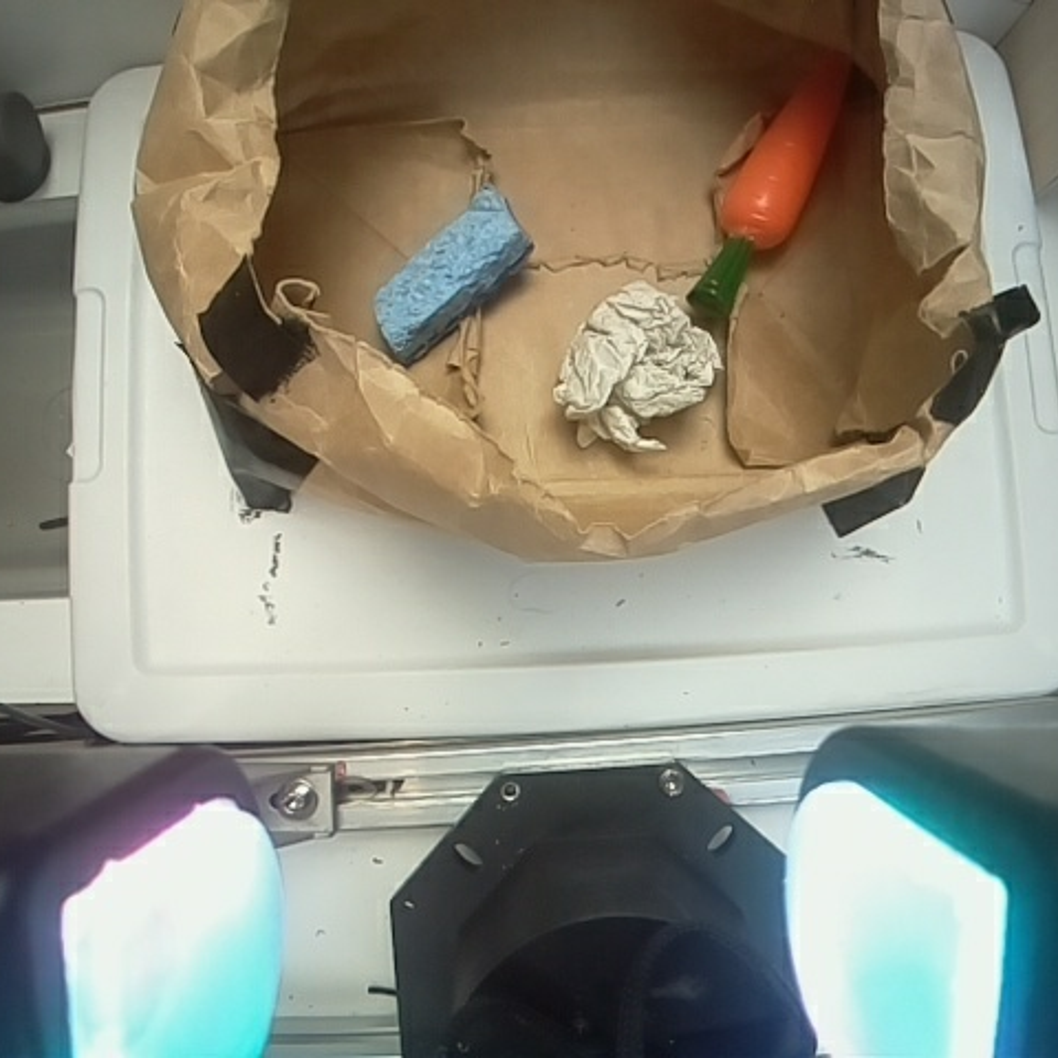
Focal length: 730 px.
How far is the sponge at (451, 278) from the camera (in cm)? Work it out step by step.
True span ≈ 3.0 cm
Endpoints: (421, 249), (480, 306)
Span in the image = √((480 - 421)² + (306 - 249)²) = 82 px
Distance = focal length · true span / span in the image = 730 · 3.0 / 82 = 26.7 cm
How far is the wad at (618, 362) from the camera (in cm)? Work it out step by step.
True span ≈ 4.7 cm
Endpoints: (579, 330), (678, 411)
Span in the image = √((678 - 579)² + (411 - 330)²) = 128 px
Distance = focal length · true span / span in the image = 730 · 4.7 / 128 = 26.8 cm
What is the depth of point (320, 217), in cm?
29.2
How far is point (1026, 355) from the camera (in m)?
0.290
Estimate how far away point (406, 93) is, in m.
0.291
